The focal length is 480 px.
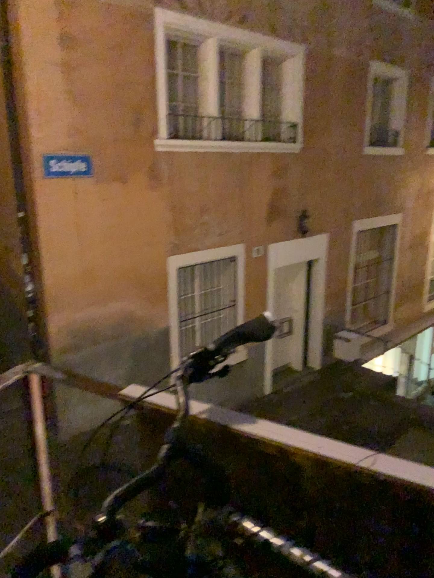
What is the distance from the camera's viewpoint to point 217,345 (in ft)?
2.92

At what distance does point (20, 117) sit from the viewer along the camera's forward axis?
14.2 feet

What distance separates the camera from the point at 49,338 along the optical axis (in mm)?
4867

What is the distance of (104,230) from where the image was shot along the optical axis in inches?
196

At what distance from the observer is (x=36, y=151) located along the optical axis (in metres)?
4.43

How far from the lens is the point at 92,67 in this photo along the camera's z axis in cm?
462

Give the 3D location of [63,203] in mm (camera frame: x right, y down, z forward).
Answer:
(-1495, -778, 4672)

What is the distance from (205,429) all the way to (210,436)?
0.03 m

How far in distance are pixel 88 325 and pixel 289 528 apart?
4280 mm

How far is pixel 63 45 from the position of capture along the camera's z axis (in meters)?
4.39

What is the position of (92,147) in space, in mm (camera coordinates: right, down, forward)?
(-1231, -1357, 4762)

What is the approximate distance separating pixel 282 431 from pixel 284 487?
0.50 feet

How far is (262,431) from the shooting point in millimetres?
896

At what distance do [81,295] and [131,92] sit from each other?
2.17 metres

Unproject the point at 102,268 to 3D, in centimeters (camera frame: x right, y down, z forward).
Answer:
(-120, -15, 499)

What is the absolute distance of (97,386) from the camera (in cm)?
108

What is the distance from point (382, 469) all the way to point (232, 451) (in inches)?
12.3
